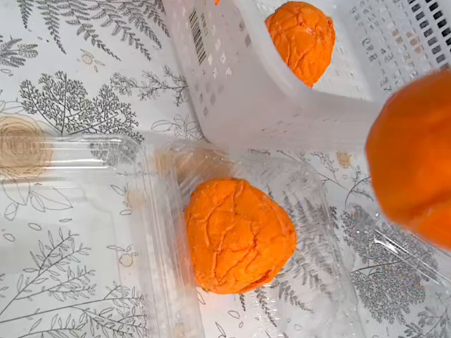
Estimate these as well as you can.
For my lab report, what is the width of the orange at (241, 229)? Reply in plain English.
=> I'd say 6.2 cm.
